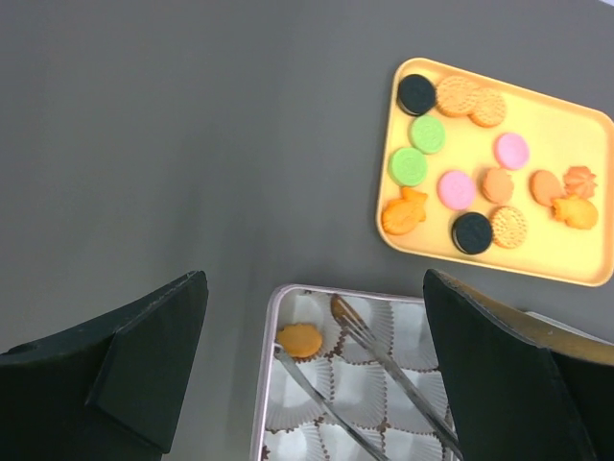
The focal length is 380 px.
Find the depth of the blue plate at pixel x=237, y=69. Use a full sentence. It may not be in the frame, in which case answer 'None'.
None
